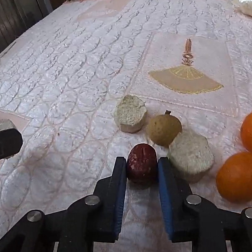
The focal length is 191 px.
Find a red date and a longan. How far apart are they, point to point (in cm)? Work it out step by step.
Red date: pixel (142, 163), depth ≈ 11.4 cm
Longan: pixel (164, 129), depth ≈ 13.0 cm
Offset in the image plane ≈ 2.5 cm
Depth offset = 13.0 - 11.4 = 1.6 cm
Straight-line distance = sqrt(offset in the image plane^2 + depth offset^2) = sqrt(2.5^2 + 1.6^2) = 3.0 cm
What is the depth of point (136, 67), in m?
0.21
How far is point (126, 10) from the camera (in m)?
0.34
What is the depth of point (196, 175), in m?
0.11
